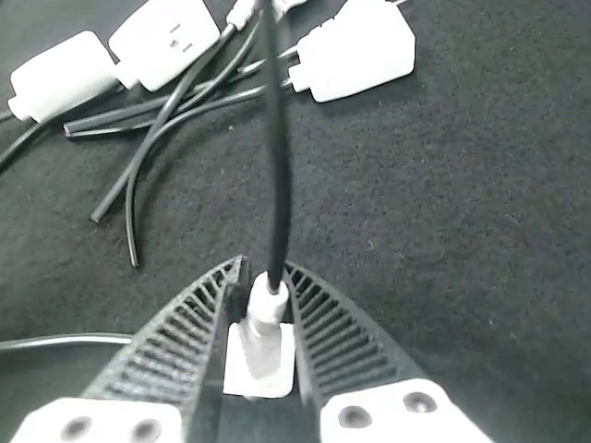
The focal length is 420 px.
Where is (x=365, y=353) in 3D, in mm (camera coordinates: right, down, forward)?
(16, 30, 92)

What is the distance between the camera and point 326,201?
17.5cm

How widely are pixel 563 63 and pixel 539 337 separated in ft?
0.39

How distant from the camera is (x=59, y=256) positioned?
7.30 inches

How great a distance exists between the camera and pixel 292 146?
0.19 m

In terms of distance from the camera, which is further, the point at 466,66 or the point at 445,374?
the point at 466,66

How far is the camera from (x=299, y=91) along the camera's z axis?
197 mm

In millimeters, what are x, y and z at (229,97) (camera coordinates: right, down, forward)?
(-29, -56, 198)

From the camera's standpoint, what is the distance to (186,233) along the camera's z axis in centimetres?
18.0

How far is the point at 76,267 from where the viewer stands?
7.17 inches

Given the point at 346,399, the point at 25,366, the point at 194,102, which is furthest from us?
the point at 194,102

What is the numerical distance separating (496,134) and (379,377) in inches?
5.07

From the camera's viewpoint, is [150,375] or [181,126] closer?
[150,375]

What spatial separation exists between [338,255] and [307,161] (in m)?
0.04

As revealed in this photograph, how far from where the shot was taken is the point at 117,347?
0.545 ft

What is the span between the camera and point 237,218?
0.587ft

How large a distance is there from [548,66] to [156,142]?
17.7 cm
